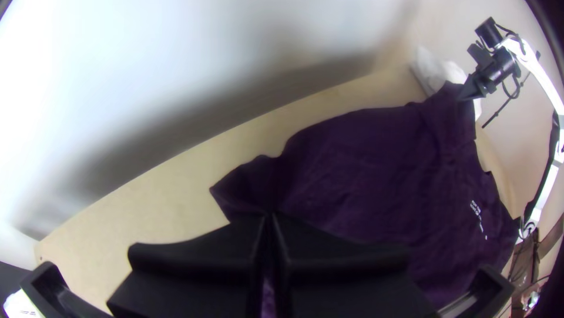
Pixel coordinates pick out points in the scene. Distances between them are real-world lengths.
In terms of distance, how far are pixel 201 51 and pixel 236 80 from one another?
135mm

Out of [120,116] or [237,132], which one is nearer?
[237,132]

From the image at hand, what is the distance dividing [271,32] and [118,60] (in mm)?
324

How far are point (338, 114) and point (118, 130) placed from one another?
449 mm

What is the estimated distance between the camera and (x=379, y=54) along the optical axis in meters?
0.731

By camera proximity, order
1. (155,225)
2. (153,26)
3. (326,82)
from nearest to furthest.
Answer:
1. (155,225)
2. (153,26)
3. (326,82)

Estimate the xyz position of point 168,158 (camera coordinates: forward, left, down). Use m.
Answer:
(0.528, 0.282, -0.014)

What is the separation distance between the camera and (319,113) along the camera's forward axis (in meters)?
0.309

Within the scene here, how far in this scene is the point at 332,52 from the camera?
0.565m

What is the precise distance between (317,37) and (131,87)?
1.581 ft

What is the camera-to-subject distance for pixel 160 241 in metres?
0.195

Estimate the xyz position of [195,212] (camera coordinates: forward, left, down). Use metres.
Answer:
(0.217, 0.082, 0.057)

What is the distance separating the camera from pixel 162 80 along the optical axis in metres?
0.341

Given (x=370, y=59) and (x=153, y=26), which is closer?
(x=153, y=26)

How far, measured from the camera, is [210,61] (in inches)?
14.73

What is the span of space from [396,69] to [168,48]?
1.837 feet

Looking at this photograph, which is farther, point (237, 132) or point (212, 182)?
point (237, 132)

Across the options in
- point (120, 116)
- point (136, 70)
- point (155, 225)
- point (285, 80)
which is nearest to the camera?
point (155, 225)

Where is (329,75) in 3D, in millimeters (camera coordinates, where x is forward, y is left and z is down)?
(669, -227, -322)

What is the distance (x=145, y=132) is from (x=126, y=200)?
26.0 centimetres

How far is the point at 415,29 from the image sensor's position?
708 millimetres

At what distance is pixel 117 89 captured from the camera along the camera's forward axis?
0.286 meters

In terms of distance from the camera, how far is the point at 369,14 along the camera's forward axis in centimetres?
47.7
